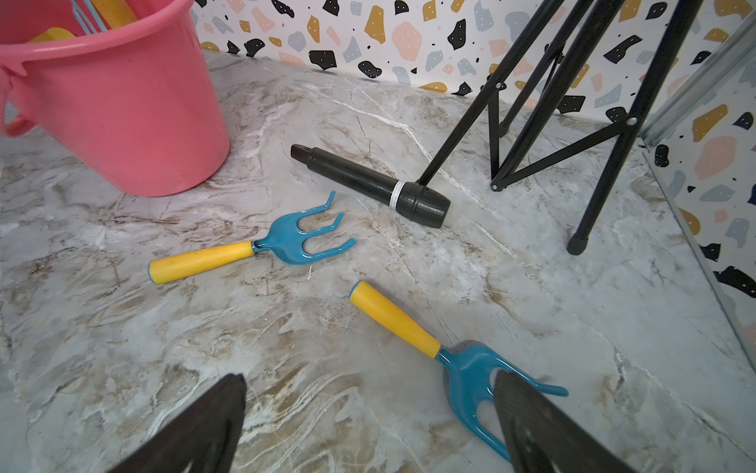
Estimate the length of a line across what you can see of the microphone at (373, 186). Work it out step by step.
Physical size ≈ 23.4 cm
Opposite edges: (290, 154), (446, 214)
Size in pixels = √((446 − 290)² + (214 − 154)²) = 167 px
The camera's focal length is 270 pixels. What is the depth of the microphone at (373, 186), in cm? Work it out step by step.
Distance = focal length × physical size ÷ size in pixels = 270 × 23.4 ÷ 167 = 37.8 cm
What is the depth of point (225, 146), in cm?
37.2
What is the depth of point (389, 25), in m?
0.483
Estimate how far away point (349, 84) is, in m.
0.512
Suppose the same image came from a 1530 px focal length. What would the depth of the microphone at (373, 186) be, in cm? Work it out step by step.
Distance = focal length × physical size ÷ size in pixels = 1530 × 23.4 ÷ 167 = 214.4 cm
